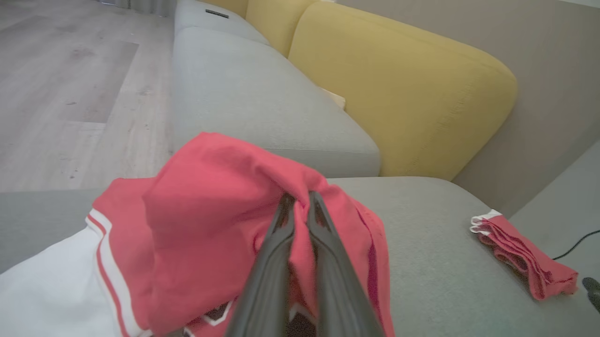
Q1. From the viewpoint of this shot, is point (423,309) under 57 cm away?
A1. Yes.

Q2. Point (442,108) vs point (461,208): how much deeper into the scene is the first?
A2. Roughly 11.9 cm.

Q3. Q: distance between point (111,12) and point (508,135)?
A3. Roughly 329.3 cm.

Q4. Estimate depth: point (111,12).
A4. Roughly 214.7 cm.

